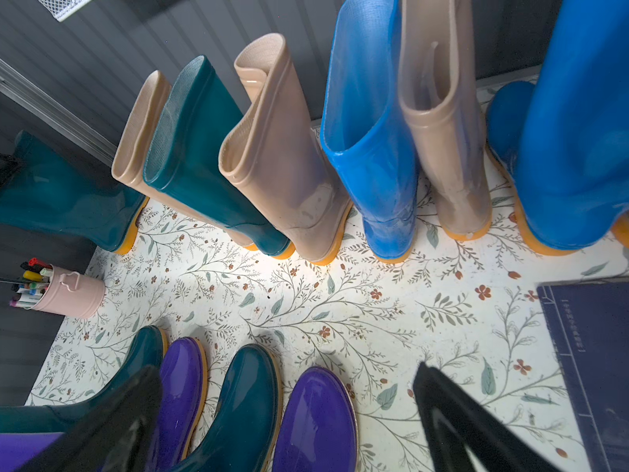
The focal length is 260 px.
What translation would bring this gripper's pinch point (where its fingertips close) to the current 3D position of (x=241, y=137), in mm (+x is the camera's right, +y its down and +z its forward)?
(-56, -129, 127)

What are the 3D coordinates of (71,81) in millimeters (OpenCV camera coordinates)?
(-583, -346, 576)

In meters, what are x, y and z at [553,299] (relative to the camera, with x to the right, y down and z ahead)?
(0.263, 0.065, 0.320)

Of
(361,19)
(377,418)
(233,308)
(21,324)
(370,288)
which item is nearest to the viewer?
(361,19)

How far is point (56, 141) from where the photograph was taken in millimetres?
664

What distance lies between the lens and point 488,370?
0.320 m

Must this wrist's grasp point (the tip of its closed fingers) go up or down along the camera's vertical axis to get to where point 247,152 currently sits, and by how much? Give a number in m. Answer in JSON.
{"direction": "up", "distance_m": 0.111}

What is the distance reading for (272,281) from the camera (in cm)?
46.0

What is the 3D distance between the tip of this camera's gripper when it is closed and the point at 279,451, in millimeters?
286

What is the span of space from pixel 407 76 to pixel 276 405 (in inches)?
14.84

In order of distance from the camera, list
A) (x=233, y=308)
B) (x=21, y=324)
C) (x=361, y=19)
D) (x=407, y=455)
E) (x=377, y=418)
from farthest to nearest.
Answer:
1. (x=21, y=324)
2. (x=233, y=308)
3. (x=377, y=418)
4. (x=407, y=455)
5. (x=361, y=19)

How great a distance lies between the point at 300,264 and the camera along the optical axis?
456 mm

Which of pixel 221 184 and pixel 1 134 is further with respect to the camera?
pixel 1 134

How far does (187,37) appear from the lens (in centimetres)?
47.1

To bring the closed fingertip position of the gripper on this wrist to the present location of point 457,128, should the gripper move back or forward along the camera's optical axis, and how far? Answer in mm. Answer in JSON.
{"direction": "forward", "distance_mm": 88}

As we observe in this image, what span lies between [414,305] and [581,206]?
190 mm

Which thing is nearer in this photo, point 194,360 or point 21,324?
point 194,360

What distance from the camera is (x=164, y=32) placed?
46.6 cm

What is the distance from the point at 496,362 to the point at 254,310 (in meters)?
0.334

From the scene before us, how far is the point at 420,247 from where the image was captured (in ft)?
1.310

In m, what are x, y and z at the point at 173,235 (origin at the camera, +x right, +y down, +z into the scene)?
(-0.337, -0.003, 0.599)

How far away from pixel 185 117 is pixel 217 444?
353 millimetres

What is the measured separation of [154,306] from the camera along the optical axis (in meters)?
0.531

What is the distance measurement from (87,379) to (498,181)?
822 millimetres

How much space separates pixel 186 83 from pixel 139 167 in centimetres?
10.3

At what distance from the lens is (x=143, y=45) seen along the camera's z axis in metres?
0.491

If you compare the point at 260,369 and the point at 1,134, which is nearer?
the point at 260,369
